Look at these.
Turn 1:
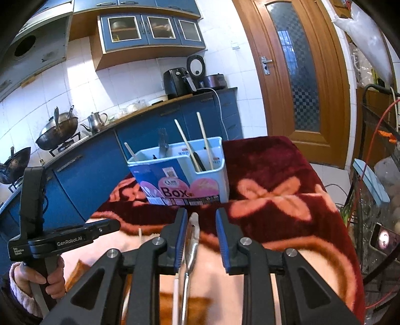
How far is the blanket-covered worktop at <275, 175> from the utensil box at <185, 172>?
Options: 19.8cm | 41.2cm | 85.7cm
19.8cm
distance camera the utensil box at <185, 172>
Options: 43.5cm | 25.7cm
25.7cm
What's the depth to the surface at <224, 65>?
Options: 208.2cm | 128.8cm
128.8cm
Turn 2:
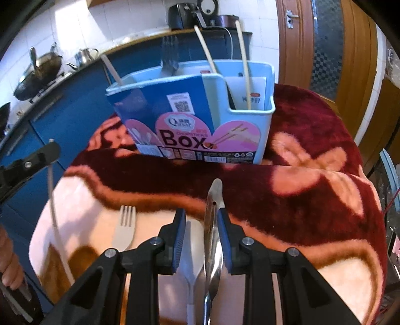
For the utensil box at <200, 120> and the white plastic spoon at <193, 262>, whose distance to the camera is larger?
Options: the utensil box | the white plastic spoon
the utensil box
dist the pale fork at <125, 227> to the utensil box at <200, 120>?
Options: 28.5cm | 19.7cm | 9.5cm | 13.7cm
13.7cm
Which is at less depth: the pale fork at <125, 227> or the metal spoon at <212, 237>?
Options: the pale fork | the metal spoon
the metal spoon
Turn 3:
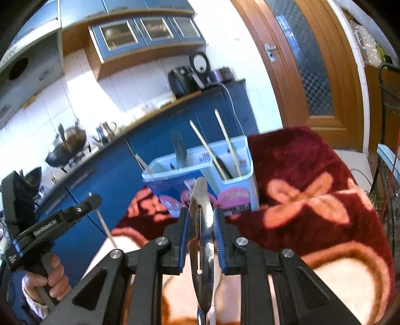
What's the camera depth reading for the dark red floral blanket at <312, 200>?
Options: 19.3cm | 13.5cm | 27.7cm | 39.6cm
19.3cm
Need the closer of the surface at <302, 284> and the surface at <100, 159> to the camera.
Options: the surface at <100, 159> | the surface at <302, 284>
the surface at <302, 284>
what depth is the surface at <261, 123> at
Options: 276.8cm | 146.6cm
146.6cm
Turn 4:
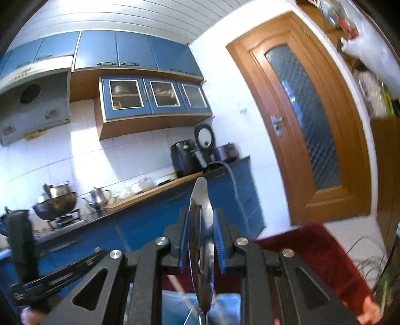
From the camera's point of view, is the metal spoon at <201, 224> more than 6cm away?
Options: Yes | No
Yes
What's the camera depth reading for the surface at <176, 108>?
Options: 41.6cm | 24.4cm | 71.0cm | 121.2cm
121.2cm
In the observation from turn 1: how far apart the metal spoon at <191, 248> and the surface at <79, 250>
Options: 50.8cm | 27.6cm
27.6cm
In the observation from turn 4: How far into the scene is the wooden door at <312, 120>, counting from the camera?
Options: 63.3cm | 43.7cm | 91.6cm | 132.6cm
91.6cm
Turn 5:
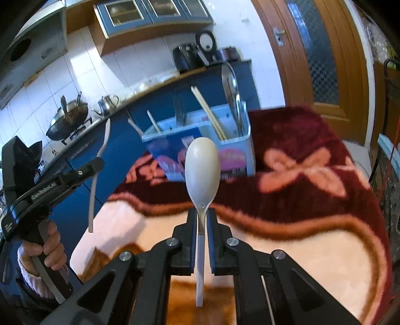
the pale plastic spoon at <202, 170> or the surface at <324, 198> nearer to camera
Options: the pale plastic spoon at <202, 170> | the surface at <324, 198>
the pale plastic spoon at <202, 170>
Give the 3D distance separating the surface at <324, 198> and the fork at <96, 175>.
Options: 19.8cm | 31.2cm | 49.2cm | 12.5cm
31.2cm
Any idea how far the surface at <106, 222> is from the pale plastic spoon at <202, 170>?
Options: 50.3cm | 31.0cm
31.0cm
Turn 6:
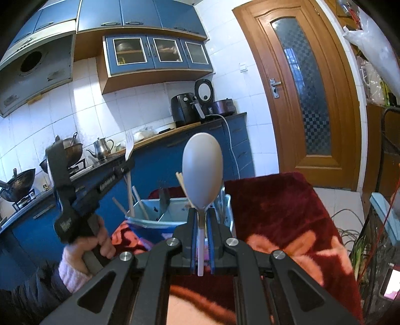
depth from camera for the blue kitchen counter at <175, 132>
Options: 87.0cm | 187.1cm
87.0cm
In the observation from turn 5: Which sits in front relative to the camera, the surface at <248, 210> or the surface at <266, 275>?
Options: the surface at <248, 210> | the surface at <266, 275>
the surface at <266, 275>
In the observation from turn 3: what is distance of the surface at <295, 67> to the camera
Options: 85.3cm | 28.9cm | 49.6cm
85.3cm
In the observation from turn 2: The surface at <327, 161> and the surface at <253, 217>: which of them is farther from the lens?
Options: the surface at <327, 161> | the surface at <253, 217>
the surface at <327, 161>
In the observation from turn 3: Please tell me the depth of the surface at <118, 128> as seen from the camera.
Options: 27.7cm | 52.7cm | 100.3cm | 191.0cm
100.3cm
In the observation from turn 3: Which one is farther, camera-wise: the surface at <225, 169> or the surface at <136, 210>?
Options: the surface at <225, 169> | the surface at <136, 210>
the surface at <136, 210>
